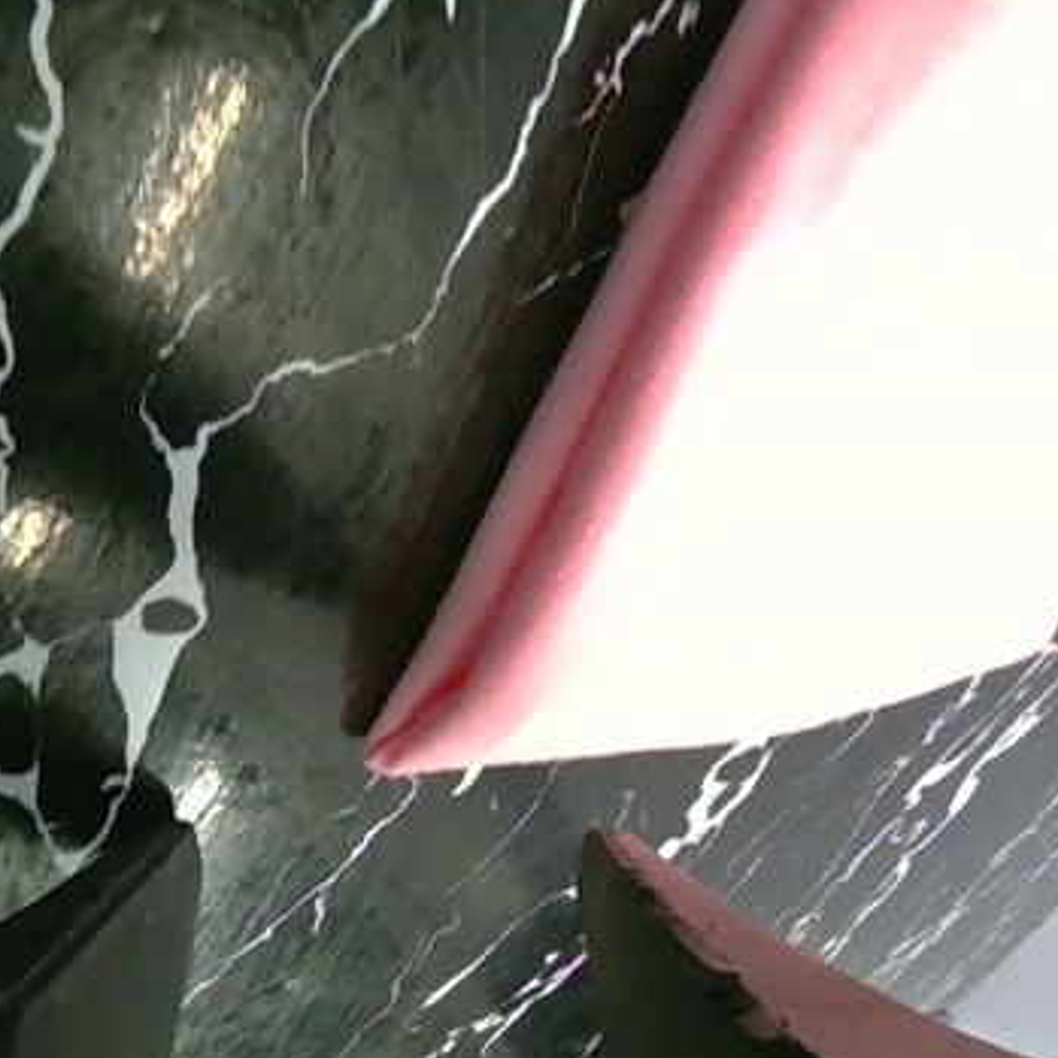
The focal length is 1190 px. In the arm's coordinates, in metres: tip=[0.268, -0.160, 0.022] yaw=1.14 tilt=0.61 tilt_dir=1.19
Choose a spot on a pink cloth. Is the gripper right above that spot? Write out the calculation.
Pink cloth: at (983, 277)
Spot straight below the gripper: (310, 770)
Error right in the picture ≈ 0.094 m
Error up in the picture ≈ 0.050 m
Picture right, in the arm's axes = (cos(yaw), sin(yaw)) = (cos(1.14), sin(1.14)) = (0.418, 0.909)
Picture up, in the arm's axes = (-sin(yaw), cos(yaw)) = (-0.909, 0.418)
Move = error right × picture right + error up × picture up = 0.094 × (0.418, 0.909) + 0.050 × (-0.909, 0.418) = (-0.006, 0.106) m
Goal = tip + move = (0.268, -0.160) + (-0.006, 0.106) = (0.262, -0.054) m
Length of the move = √((-0.006)² + 0.106²) = 0.106 m
Lined up (within 0.02 m)? 0.106 ≥ 0.02, so no
